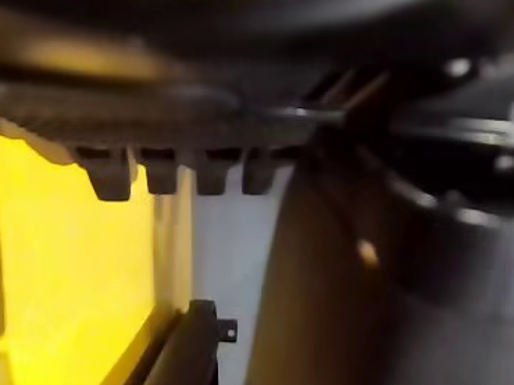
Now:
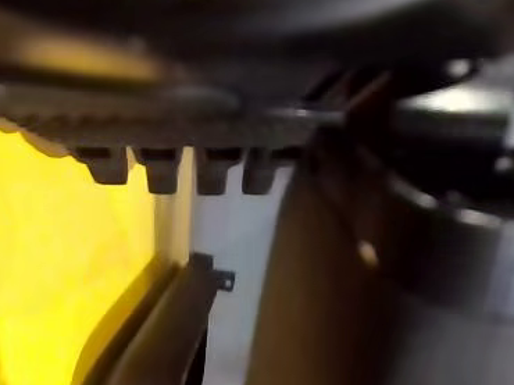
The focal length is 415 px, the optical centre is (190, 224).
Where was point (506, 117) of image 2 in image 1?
on the gripper
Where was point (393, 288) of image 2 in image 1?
on the gripper
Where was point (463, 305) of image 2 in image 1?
on the gripper
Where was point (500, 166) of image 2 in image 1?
on the gripper
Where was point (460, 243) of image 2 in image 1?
on the gripper
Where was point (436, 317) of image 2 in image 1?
on the gripper
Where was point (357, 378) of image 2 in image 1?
on the gripper
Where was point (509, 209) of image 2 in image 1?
on the gripper
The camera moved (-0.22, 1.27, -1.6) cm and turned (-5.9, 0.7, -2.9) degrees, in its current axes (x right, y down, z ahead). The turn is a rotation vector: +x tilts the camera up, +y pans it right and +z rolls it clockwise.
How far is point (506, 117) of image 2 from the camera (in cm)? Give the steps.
Same point in image 1: it moves with the camera, so can't triangulate
Depth ≈ 4.9 cm
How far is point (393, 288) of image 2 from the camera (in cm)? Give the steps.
Same point in image 1: it moves with the camera, so can't triangulate
Depth ≈ 4.5 cm
